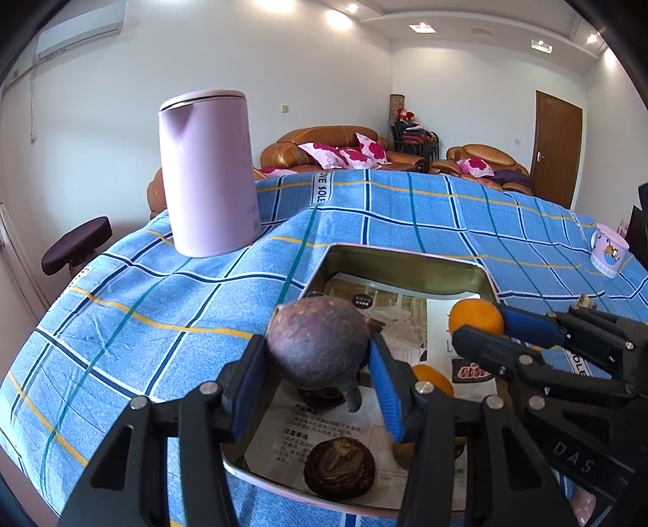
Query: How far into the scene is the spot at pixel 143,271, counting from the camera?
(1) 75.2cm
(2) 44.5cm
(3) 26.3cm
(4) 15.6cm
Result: 3
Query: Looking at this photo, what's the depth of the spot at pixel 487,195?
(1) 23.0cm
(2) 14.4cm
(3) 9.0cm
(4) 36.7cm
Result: 4
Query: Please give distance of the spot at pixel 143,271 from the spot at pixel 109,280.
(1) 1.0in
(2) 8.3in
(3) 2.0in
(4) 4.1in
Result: 3
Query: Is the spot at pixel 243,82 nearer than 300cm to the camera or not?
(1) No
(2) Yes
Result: 2
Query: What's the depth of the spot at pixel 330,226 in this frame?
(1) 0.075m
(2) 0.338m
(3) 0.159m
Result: 2
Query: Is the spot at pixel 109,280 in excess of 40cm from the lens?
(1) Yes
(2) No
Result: 2
